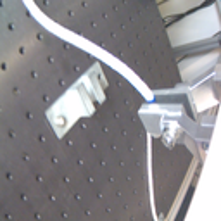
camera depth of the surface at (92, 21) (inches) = 9
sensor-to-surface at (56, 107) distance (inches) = 8
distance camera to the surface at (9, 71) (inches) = 7
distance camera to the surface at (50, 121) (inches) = 8
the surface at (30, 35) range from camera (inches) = 7
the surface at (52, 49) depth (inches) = 8
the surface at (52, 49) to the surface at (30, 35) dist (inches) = 1
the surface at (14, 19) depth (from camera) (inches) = 7
